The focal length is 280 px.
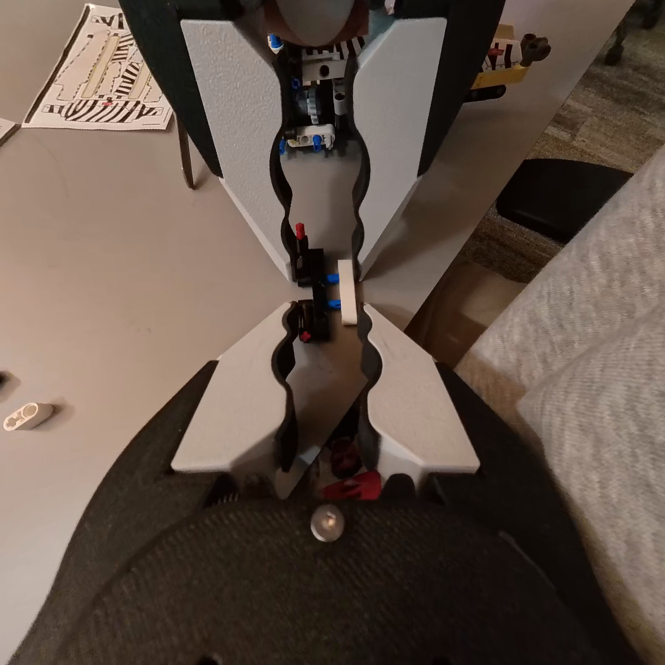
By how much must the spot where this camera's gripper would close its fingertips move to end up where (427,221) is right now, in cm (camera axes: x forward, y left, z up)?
(2.2, -6.0, 5.5)

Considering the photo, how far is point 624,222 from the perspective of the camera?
0.312 ft

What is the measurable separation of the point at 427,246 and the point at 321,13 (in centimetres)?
11.2

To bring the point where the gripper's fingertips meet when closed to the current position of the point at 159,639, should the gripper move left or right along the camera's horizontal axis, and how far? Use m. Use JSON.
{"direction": "left", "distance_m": 0.024}

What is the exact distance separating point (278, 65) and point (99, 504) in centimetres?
12.3

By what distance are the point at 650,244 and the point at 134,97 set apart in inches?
12.31

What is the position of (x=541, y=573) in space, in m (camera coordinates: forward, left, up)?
(0.047, -0.035, -0.041)

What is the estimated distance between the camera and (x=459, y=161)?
19.1 centimetres

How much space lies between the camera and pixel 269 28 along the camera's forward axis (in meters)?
0.097

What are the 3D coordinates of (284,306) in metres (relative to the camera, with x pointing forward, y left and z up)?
(0.126, 0.022, 0.012)

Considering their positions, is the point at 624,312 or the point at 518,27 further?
the point at 518,27

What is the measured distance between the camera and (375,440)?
0.071 metres

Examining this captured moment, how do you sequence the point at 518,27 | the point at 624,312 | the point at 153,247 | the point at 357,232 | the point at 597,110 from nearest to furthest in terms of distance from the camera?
the point at 624,312
the point at 357,232
the point at 153,247
the point at 518,27
the point at 597,110

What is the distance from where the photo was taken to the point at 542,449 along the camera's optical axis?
2.77 inches

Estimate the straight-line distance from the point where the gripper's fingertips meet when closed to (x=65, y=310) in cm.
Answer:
14.7

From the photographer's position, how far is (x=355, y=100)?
3.42 inches

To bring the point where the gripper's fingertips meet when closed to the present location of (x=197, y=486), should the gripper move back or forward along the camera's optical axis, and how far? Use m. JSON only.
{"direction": "back", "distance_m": 0.093}

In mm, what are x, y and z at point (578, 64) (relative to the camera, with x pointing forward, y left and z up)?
(223, -197, 214)

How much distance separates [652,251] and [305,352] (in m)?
0.134

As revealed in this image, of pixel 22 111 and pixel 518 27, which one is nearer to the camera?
pixel 22 111

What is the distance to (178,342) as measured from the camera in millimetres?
149

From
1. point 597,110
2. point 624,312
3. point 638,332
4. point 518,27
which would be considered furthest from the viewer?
point 597,110

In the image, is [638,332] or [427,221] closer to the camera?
[638,332]

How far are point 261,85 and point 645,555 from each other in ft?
0.464

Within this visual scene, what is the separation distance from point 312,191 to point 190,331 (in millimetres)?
116

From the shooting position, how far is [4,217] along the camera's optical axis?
173mm

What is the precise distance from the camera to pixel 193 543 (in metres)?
0.047
